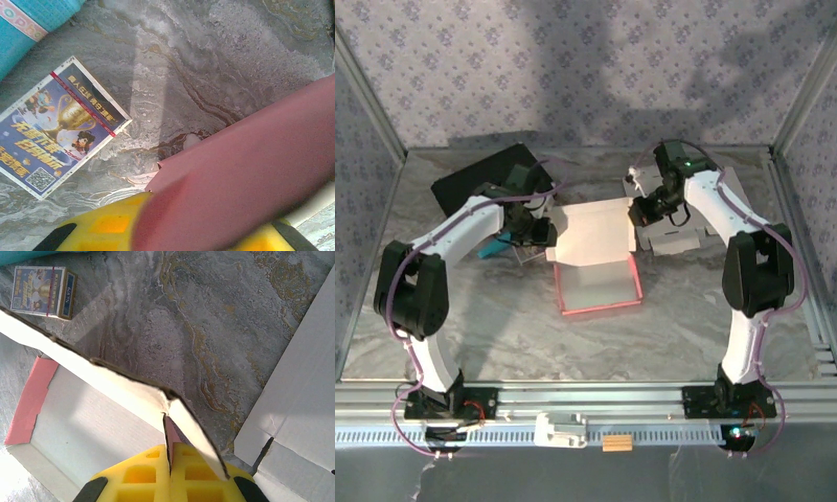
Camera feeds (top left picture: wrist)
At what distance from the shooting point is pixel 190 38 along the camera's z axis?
0.577 feet

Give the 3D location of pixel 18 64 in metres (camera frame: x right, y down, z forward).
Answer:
(-0.106, -0.043, 0.141)

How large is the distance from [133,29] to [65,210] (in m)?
0.159

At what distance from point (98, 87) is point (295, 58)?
201 mm

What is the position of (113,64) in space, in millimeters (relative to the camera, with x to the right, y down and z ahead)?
(-44, -48, 161)

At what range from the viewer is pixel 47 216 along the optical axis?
16.8 cm

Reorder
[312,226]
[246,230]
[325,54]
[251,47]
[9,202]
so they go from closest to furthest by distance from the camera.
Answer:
[246,230] → [9,202] → [251,47] → [325,54] → [312,226]

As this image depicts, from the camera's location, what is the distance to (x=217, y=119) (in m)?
0.199

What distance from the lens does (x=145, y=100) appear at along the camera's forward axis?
0.571ft

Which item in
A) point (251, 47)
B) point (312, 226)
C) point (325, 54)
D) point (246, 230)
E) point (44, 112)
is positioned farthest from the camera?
point (312, 226)

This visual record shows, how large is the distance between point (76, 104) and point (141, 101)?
0.172 feet

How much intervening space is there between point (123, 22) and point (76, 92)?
0.215ft

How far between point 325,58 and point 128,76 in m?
0.220

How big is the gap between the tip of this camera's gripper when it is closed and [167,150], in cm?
9.7

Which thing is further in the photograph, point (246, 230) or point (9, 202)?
point (9, 202)

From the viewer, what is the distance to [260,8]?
0.190 metres

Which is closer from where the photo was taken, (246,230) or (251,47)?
(246,230)

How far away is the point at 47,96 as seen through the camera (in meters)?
0.135

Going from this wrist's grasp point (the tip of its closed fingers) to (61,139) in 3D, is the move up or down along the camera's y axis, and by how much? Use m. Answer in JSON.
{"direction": "up", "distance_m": 0.025}

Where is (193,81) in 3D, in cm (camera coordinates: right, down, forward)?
(2.0, -4.0, 18.4)

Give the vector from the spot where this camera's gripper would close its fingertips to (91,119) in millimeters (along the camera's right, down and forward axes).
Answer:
(-57, -39, 53)

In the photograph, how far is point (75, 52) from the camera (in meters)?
0.151

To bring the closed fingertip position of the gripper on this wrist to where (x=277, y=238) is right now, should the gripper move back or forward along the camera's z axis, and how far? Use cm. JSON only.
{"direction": "back", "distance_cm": 3.8}

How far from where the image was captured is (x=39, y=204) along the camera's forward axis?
0.538ft

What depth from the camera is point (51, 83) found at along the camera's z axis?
0.134 meters

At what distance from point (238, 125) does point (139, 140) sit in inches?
3.55

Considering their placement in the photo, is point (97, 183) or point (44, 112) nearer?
point (44, 112)
